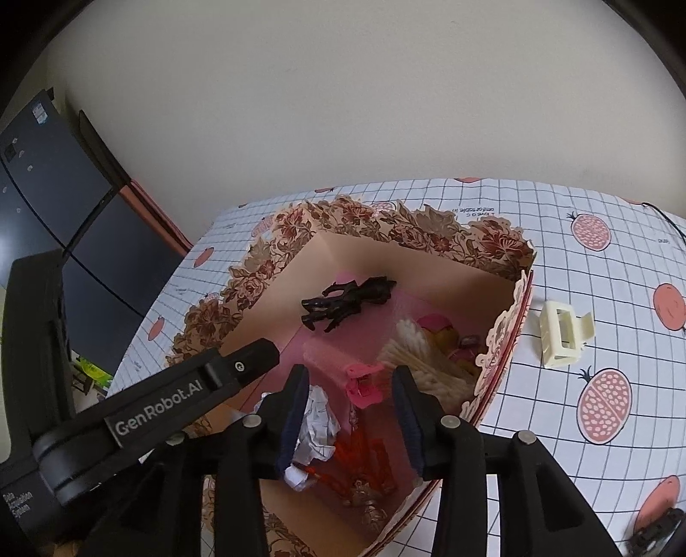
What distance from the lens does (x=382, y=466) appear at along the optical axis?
198 millimetres

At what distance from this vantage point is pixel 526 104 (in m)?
0.24

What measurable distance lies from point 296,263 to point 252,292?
2.54 inches

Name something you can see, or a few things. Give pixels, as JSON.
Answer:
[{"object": "dark clip", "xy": [652, 531]}, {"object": "pink hair roller", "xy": [362, 386]}, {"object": "flower-edged cardboard box", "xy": [386, 223]}]

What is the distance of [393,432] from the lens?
217 mm

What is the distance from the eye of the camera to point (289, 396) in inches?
3.62

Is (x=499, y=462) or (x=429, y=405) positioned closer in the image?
(x=499, y=462)

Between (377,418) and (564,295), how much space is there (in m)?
0.23

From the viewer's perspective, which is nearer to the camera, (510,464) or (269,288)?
(510,464)

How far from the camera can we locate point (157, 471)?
0.164 feet

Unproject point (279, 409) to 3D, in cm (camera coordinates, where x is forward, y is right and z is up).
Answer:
(8.4, -2.2, -4.1)

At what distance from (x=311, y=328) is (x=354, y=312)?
0.06 meters

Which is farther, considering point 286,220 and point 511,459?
point 286,220

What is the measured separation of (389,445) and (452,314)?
0.15 meters

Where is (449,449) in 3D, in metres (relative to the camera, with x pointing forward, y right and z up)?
(0.063, 0.032, -0.046)

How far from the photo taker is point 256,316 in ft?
0.95

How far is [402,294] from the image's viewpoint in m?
0.30

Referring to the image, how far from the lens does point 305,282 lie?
1.072 feet
